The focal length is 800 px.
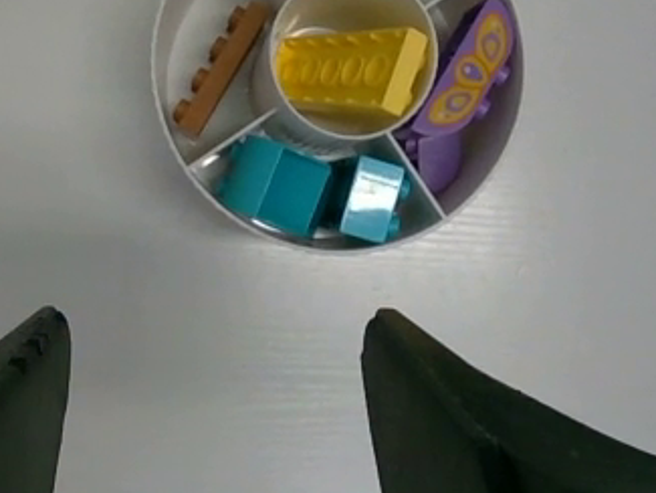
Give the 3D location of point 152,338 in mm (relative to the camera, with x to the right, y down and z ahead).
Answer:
(-88, 46, 392)

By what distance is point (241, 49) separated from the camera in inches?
13.19

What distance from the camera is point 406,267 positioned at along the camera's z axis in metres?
0.413

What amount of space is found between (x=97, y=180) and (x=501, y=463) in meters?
0.334

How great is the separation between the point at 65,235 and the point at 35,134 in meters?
0.052

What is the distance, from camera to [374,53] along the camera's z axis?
0.980 ft

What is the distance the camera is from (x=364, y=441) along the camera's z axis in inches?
16.32

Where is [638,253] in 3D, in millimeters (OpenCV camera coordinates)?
(160, 3, 435)

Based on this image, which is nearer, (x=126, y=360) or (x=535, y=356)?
(x=126, y=360)

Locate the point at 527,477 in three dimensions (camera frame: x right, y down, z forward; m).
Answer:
(0.018, 0.020, 0.074)

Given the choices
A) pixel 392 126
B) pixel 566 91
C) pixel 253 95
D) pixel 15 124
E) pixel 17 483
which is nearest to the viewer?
pixel 17 483

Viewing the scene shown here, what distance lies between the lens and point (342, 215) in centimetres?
31.7

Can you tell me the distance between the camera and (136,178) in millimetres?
386

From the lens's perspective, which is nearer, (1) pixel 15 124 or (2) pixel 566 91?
(1) pixel 15 124

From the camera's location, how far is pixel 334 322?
40.8 cm

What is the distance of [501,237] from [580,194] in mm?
47

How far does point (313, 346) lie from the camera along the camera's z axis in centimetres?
40.7

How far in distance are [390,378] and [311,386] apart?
0.939 ft

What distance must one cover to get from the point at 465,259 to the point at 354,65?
0.151m

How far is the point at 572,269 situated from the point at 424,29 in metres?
0.188

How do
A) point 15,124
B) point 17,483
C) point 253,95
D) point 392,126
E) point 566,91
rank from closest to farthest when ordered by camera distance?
point 17,483
point 392,126
point 253,95
point 15,124
point 566,91

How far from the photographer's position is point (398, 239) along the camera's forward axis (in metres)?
0.320

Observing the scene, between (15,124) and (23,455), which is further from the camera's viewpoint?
(15,124)
